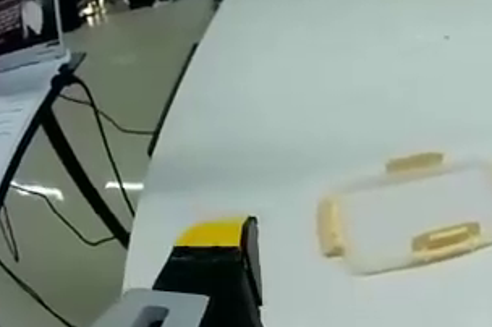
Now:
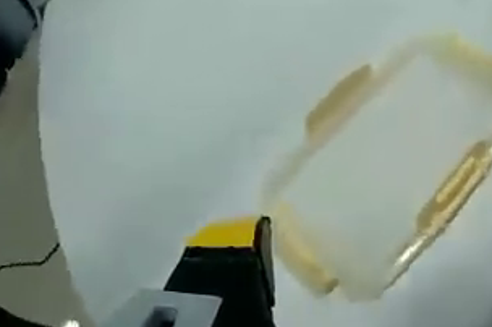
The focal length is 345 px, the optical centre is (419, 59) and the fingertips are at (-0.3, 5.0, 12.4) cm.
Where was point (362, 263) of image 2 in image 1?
[365, 251]
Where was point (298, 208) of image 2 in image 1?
[348, 204]
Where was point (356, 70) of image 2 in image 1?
[433, 152]
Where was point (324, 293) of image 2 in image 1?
[330, 255]
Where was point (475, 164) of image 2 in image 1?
[466, 234]
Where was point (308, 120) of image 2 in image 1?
[387, 164]
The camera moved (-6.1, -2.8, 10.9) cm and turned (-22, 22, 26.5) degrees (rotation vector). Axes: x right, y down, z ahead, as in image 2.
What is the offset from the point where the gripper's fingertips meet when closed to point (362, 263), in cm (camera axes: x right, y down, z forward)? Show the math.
In image 1: (365, 251)
Lens distortion: significant, but it mostly cancels in the depth
Corrected for the turn = (365, 251) rotated by (22, -22, -26.5) degrees = (299, 147)
Parallax in y = 147 − 263 = -116 px
Pixels from centre = 147 − 59 = 88 px
Depth = (focal length × move down − pixels from centre × move ahead) / parallax = (345 × (-2.8) − 88 × 10.9) / (-116) = (-966 − 959.2) / (-116) = -1925.2 / (-116) = 16.6 cm
Right of the camera ≈ -3.2 cm
Down from the camera ≈ 11.4 cm
From the fingertips = (right, down, depth) − fingertips = (-3.2, 11.4, 16.6) − (-0.3, 5.0, 12.4) = (-2.9, 6.4, 4.2) cm
Between the fingers? no
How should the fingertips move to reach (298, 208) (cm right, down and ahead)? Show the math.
In image 1: (348, 204)
Lens distortion: significant, but it mostly cancels in the depth
Corrected for the turn = (348, 204) rotated by (22, -22, -26.5) degrees = (259, 123)
Parallax in y = 123 − 208 = -85 px
Pixels from centre = 123 − 59 = 64 px
Depth = (focal length × move down − pixels from centre × move ahead) / parallax = (345 × (-2.8) − 64 × 10.9) / (-85) = (-966 − 697.6) / (-85) = -1663.6 / (-85) = 19.6 cm
Right of the camera ≈ -7.7 cm
Down from the camera ≈ 9.5 cm
From the fingertips = (right, down, depth) − fingertips = (-7.7, 9.5, 19.6) − (-0.3, 5.0, 12.4) = (-7.4, 4.5, 7.2) cm
Between the fingers? no
